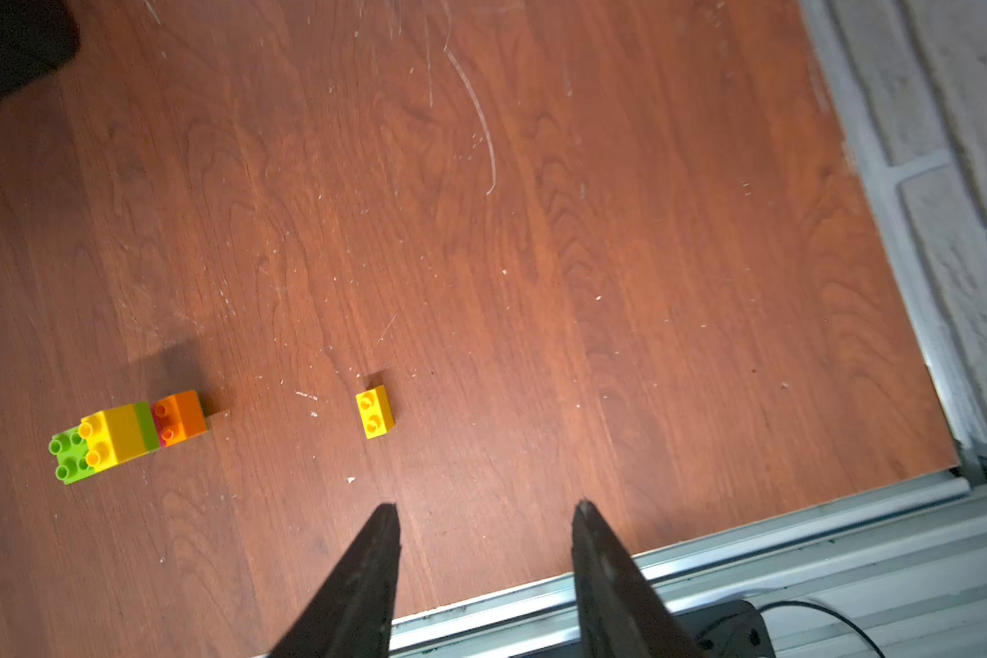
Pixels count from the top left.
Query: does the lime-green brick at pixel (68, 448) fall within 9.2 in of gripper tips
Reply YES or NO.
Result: NO
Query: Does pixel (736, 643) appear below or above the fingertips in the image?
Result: Below.
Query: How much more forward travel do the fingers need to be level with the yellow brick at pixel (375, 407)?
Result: Roughly 159 mm.
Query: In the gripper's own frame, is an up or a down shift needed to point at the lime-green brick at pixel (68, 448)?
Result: Down.
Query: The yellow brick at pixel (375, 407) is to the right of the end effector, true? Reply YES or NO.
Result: NO
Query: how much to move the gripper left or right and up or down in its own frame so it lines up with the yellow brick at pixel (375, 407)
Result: Left: 85 mm and down: 100 mm.
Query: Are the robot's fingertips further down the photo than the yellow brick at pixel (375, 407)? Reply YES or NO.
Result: YES.
